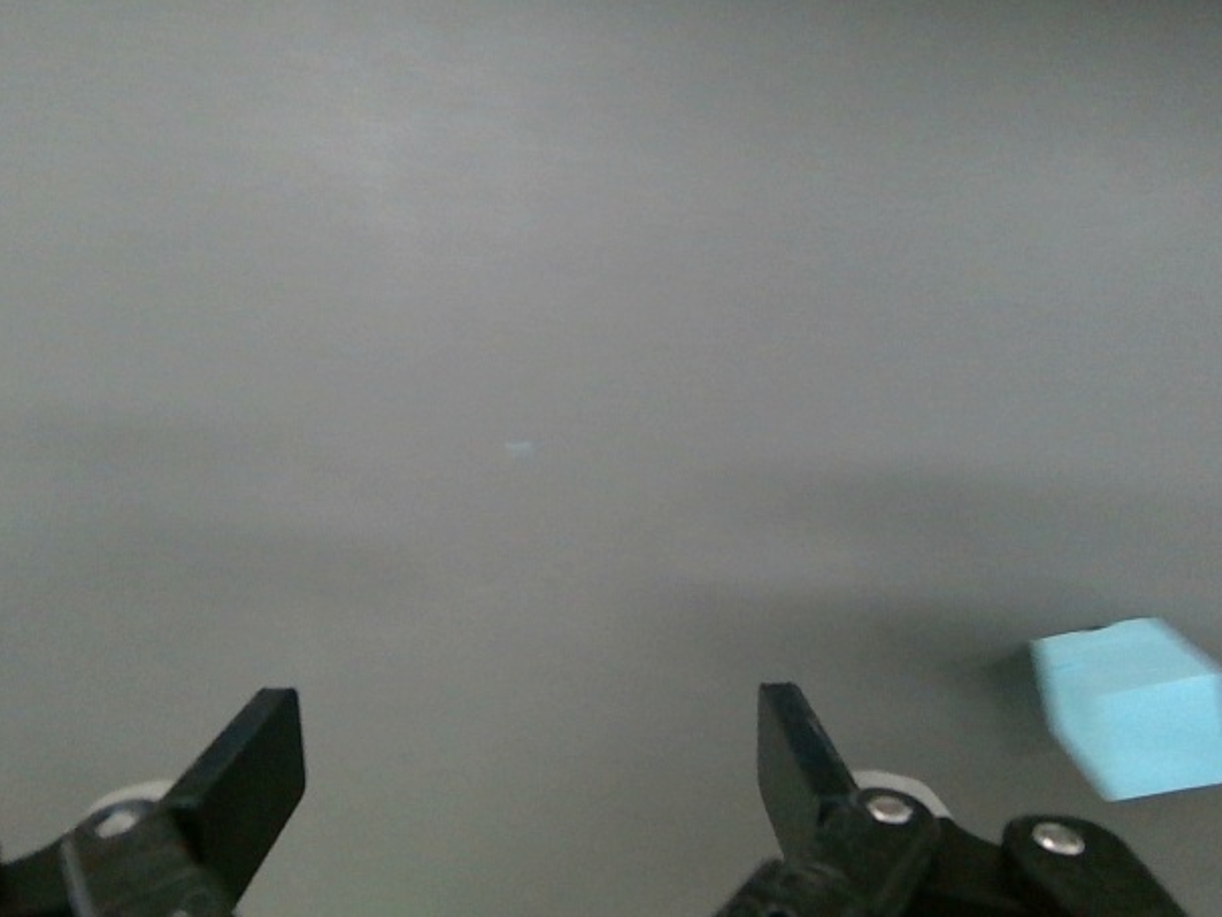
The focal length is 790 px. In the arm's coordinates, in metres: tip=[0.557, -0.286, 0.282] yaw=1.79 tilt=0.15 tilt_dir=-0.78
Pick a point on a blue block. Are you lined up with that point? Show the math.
Blue block: pixel (1130, 689)
Where the gripper would land: (628, 466)
Error right in the picture ≈ 0.248 m
Error up in the picture ≈ -0.099 m
Picture right, in the arm's axes = (cos(yaw), sin(yaw)) = (cos(1.79), sin(1.79)) = (-0.217, 0.976)
Picture up, in the arm's axes = (-sin(yaw), cos(yaw)) = (-0.976, -0.217)
Move = error right × picture right + error up × picture up = 0.248 × (-0.217, 0.976) + (-0.099) × (-0.976, -0.217) = (0.043, 0.264) m
Goal = tip + move = (0.557, -0.286) + (0.043, 0.264) = (0.600, -0.022) m
Distance to move = √(0.043² + 0.264²) = 0.267 m
Lined up (within 0.02 m)? 0.267 ≥ 0.02, so no
